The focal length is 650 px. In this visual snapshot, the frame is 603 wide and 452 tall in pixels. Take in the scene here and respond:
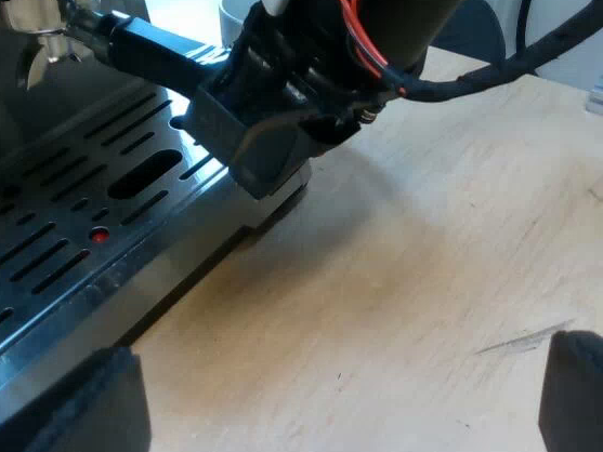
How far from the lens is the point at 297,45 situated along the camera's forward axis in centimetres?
26.7

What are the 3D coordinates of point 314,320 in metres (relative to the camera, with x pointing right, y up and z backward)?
(0.008, -0.057, -0.391)

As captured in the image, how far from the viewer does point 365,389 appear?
35.5 cm

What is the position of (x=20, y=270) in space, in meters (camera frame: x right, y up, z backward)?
(-0.142, -0.023, -0.340)

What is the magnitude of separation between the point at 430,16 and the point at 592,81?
1.206 m

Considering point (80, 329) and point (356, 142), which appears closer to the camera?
point (80, 329)

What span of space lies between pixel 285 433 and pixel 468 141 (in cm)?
30.4

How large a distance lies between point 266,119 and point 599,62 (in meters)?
1.220

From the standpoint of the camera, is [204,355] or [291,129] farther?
[204,355]

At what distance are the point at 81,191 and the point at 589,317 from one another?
31.2cm

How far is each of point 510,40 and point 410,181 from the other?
1.013 m

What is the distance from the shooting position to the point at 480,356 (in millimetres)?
372

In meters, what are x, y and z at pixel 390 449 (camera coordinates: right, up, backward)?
(0.045, -0.113, -0.328)

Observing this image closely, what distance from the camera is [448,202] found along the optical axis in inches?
18.73

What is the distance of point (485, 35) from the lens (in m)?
1.075

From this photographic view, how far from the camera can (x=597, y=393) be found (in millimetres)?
97

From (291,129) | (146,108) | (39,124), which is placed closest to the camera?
(291,129)

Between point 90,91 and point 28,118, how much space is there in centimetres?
5.0

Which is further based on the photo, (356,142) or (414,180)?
(356,142)

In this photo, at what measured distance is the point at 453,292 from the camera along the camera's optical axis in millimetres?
410

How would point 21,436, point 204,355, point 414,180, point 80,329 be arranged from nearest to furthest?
point 21,436 < point 80,329 < point 204,355 < point 414,180

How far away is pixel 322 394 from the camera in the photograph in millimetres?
352

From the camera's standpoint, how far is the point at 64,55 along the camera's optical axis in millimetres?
352
